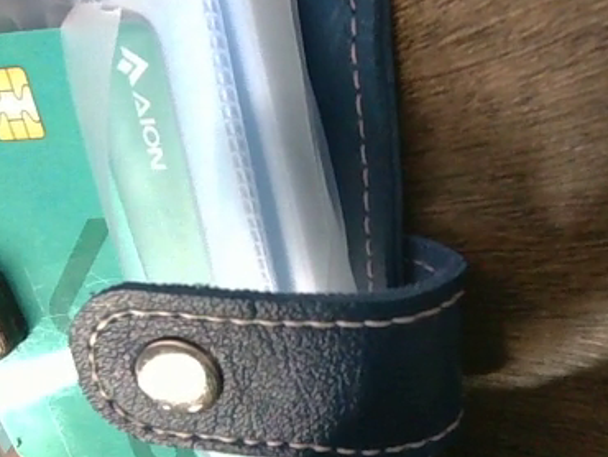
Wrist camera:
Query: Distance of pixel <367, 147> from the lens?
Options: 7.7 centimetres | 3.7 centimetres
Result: 7.7 centimetres
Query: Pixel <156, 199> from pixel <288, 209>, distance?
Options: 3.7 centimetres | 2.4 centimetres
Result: 2.4 centimetres
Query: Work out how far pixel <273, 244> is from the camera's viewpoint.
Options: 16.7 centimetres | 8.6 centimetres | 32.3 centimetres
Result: 8.6 centimetres
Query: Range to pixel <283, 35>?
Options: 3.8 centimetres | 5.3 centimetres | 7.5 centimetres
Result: 7.5 centimetres
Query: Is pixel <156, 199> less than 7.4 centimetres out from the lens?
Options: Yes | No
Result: No
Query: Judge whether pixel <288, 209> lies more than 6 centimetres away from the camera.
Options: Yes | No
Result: Yes
